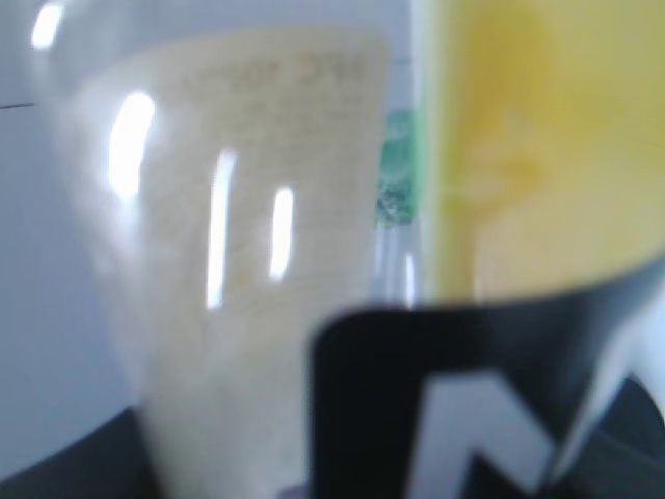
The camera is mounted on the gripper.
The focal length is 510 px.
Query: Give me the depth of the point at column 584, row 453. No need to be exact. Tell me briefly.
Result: I'd estimate 3 inches.
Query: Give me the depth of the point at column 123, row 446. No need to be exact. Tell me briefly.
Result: I'd estimate 3 inches.
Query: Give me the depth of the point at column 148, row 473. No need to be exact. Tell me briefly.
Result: I'd estimate 3 inches.
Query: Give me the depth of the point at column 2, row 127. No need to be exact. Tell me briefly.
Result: I'd estimate 11 inches.
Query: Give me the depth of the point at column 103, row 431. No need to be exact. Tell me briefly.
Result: I'd estimate 3 inches.
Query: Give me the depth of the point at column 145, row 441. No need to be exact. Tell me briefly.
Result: I'd estimate 3 inches.
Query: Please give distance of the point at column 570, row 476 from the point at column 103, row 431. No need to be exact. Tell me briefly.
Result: 3 inches or so.
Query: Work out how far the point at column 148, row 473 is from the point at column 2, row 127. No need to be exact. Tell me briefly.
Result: The distance is about 11 inches.
